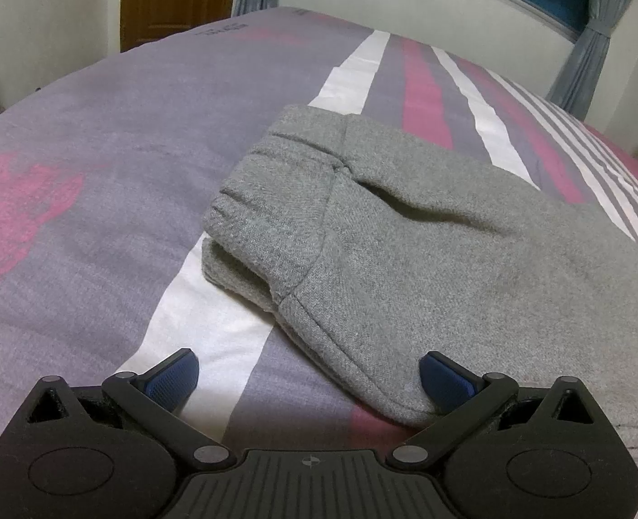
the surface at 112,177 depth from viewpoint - 0.172 metres
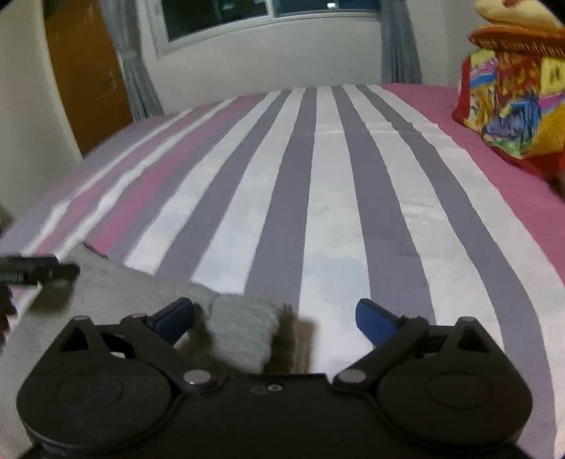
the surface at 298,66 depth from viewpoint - 1.431 metres
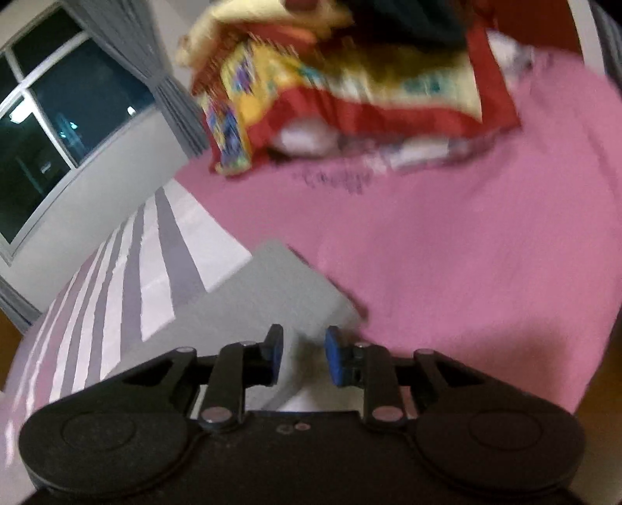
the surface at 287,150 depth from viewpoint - 0.432 metres
